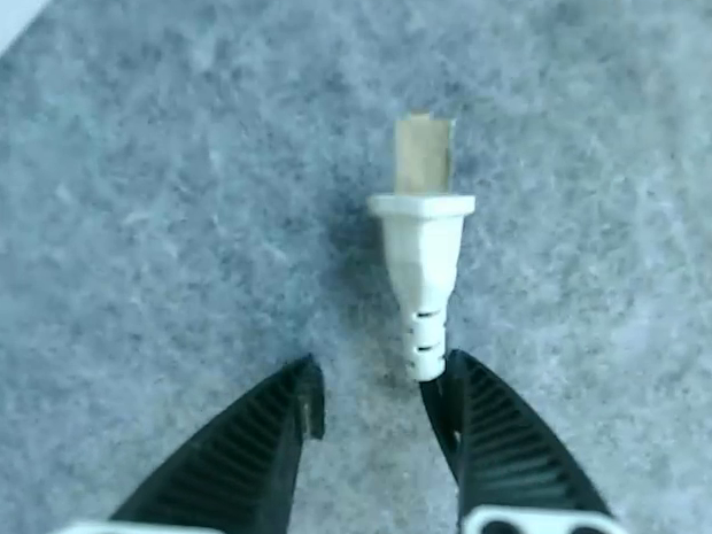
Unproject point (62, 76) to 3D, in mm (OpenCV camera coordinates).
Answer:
(-59, -38, 105)

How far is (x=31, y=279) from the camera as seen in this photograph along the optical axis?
0.365 feet

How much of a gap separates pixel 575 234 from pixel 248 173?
0.260 ft

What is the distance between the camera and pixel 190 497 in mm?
83

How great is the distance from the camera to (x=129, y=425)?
0.119m

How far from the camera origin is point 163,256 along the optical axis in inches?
4.50

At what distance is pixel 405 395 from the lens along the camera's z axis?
126 mm

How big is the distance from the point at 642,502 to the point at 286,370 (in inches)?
4.17

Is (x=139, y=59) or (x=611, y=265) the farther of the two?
(x=611, y=265)

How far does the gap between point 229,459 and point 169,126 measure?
0.221ft

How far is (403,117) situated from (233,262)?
0.050 metres

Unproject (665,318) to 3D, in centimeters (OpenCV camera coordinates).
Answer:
(8.1, 1.3, 13.3)

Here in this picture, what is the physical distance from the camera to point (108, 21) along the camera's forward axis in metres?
0.104

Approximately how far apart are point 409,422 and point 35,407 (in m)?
0.085

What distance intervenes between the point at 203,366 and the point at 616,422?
0.107 meters

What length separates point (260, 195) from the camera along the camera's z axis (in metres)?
0.114

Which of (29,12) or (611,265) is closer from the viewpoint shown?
(29,12)

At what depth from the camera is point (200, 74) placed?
108mm

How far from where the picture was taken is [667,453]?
0.140 metres

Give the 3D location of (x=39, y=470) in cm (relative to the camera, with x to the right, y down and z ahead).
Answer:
(-7.1, 4.6, 11.8)

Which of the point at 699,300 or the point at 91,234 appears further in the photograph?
the point at 699,300
